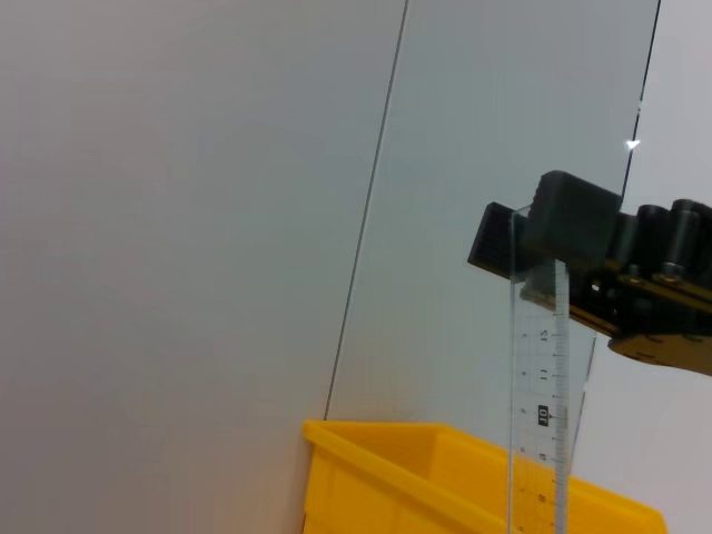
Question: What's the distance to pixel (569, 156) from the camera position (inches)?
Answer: 25.9 inches.

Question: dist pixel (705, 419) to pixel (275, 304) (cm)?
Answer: 48.5 centimetres.

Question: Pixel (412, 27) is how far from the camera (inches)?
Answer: 19.1 inches.

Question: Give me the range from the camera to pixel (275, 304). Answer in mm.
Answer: 429 millimetres.

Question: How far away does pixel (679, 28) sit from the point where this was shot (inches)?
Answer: 28.9 inches.

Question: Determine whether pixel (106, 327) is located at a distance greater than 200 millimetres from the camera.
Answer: Yep.

